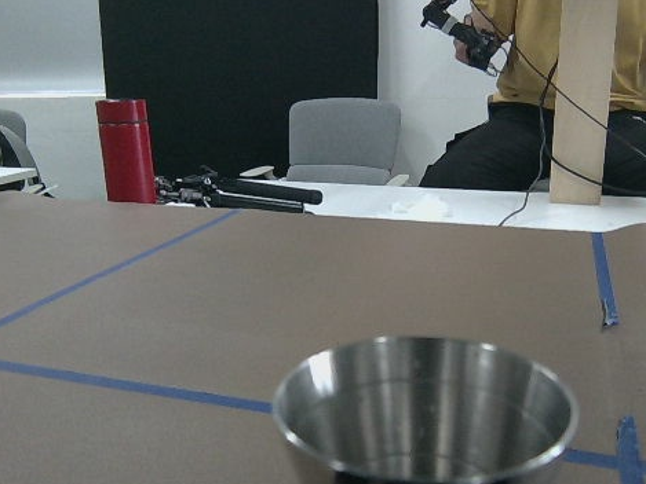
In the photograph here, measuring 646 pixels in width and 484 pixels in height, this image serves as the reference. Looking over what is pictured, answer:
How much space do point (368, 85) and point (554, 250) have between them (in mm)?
1988

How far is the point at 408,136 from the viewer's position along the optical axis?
2.56 meters

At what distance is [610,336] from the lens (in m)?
0.40

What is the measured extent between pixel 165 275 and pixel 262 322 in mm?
141

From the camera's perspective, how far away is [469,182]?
4.674ft

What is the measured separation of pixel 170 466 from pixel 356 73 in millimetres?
2313

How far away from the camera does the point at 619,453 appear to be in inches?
11.11

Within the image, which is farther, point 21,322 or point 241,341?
point 21,322

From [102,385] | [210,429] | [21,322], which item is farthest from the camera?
[21,322]

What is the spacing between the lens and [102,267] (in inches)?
22.64

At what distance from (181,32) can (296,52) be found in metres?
0.49

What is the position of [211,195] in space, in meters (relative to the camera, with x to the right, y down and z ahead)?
(-0.168, -0.070, 0.985)

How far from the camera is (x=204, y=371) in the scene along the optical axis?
0.38 metres

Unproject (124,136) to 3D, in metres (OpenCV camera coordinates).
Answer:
(-0.258, -0.137, 0.856)

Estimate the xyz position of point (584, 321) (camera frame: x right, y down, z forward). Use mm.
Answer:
(178, 54, 425)

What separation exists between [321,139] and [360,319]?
2.00 meters

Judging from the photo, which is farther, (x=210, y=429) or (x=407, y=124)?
(x=407, y=124)

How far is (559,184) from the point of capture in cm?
120.0

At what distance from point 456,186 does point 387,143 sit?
0.93 meters

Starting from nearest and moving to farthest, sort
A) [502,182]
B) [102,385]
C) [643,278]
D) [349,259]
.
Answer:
[102,385] < [643,278] < [349,259] < [502,182]

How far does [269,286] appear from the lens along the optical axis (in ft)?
1.69

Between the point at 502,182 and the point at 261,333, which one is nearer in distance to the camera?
the point at 261,333

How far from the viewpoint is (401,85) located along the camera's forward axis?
2.52 meters
